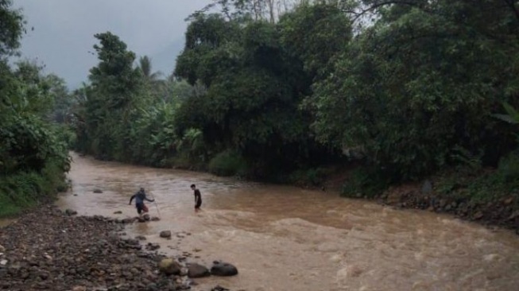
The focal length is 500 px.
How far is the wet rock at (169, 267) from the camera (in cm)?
881.2
